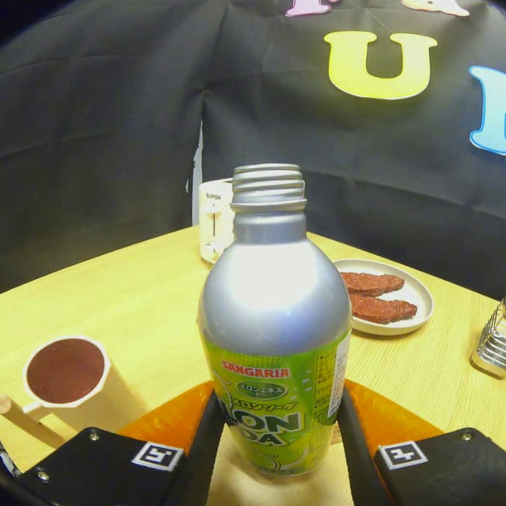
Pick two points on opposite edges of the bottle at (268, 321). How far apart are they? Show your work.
Real size ≈ 5.6 cm
Edge pixels: (202, 336), (350, 303)
Apparent size = √((350 − 202)² + (336 − 303)²) = 152 px
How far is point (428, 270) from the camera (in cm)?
60.3
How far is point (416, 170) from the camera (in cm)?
53.8
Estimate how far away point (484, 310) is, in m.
0.39
